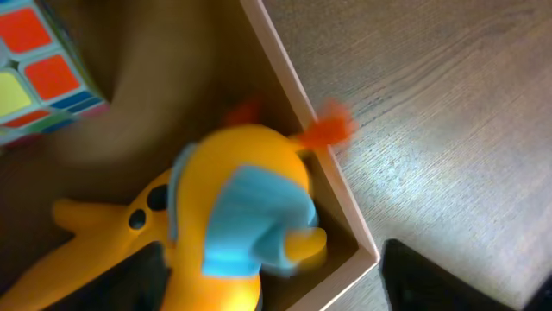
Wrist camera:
How deep is the multicoloured cube relative to the fingertips, in the gripper's pointing direction (cm)?
Answer:
4.4 cm
How far must the end effector travel sideways and vertically to aim directly at the multicoloured cube (cm)?
Answer:
left: 9.3 cm, up: 4.4 cm
